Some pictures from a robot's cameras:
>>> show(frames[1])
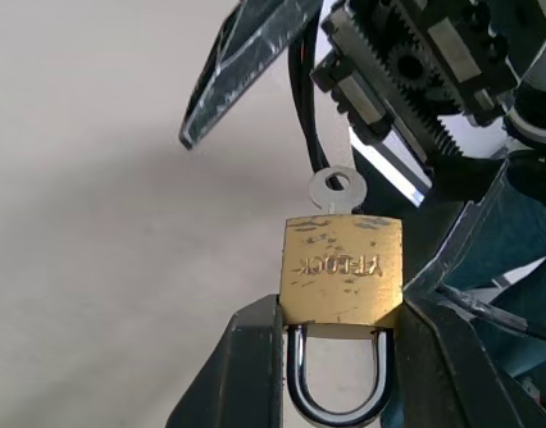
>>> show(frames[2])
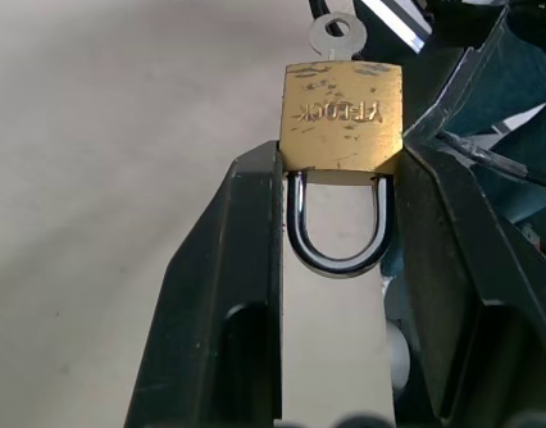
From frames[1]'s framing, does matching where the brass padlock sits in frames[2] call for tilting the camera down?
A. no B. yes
B

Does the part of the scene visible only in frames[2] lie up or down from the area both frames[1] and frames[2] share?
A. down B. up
A

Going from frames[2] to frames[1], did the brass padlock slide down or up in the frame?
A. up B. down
B

